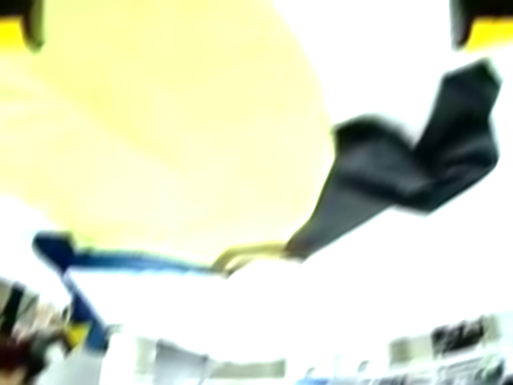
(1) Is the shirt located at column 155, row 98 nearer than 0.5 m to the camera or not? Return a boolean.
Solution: true
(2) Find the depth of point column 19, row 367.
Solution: approximately 0.321 m
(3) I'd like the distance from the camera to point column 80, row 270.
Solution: approximately 0.517 m
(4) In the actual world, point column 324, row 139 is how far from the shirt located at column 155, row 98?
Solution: approximately 0.132 m
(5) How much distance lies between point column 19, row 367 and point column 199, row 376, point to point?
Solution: approximately 2.755 m
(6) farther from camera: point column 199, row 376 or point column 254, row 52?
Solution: point column 199, row 376
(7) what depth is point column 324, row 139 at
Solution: approximately 0.269 m
